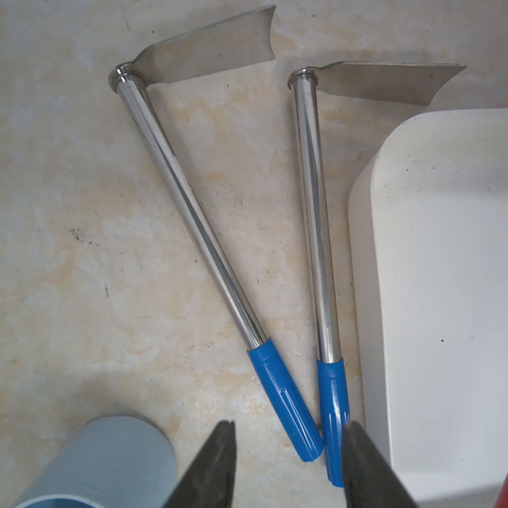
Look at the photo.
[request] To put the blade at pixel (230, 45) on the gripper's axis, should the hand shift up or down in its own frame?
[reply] Move the gripper up.
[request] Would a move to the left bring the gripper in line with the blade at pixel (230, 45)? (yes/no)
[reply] yes
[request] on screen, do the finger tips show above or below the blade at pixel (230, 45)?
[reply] The finger tips appear below the blade at pixel (230, 45) in the photo.
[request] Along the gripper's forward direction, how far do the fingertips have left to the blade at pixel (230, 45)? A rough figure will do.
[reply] 22 centimeters in the pointing direction.
